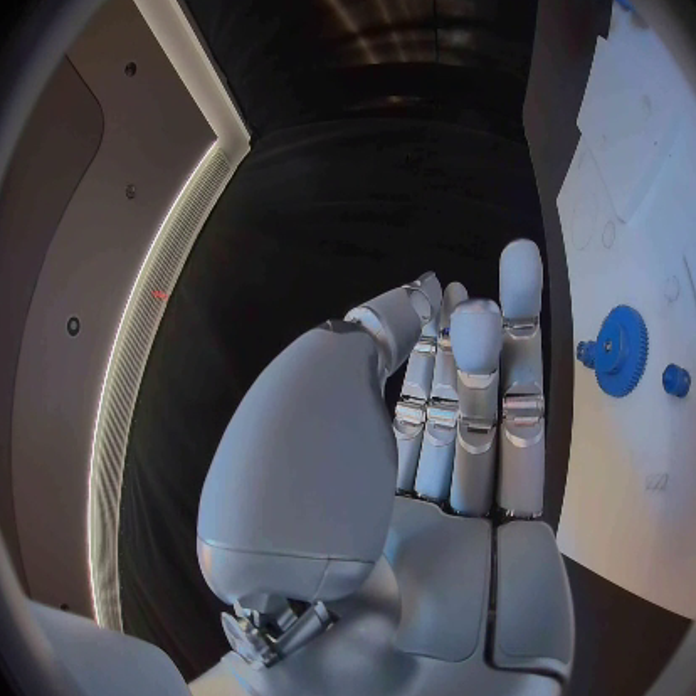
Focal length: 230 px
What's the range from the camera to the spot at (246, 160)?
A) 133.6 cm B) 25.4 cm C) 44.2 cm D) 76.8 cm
A
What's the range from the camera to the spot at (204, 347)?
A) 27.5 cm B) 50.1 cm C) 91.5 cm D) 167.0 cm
C
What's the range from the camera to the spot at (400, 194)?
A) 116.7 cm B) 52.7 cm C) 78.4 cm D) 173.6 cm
C
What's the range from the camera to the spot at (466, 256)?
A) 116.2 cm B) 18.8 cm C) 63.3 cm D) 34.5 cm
C
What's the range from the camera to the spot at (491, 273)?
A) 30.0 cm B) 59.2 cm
B
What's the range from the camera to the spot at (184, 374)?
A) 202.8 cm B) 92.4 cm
B
